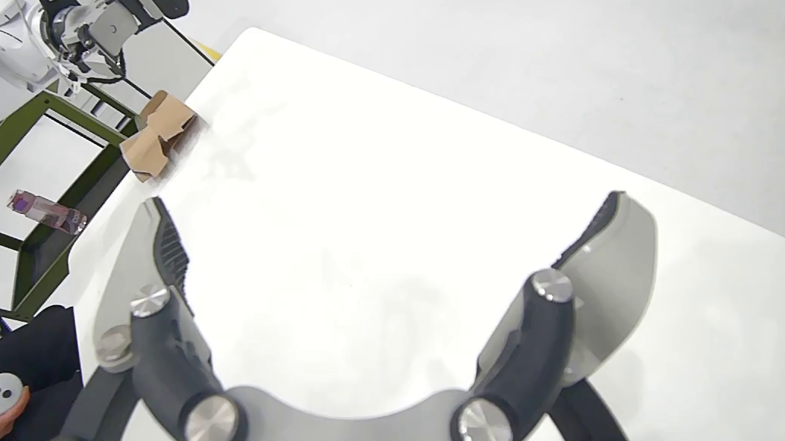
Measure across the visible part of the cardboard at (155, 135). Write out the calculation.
Actual span ≈ 14.9 cm
Opposite edges: (133, 171), (178, 100)
Span in pixels = √((178 − 133)² + (171 − 100)²) = 84 px
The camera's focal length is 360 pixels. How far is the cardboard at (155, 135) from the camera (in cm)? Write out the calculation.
Depth = focal length × actual span ÷ span in pixels = 360 × 14.9 ÷ 84 = 63.9 cm
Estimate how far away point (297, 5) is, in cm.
205.1
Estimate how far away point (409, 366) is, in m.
0.282
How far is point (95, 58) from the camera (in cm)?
40.2
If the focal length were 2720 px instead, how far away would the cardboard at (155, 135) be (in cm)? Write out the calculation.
Depth = focal length × actual span ÷ span in pixels = 2720 × 14.9 ÷ 84 = 482.5 cm
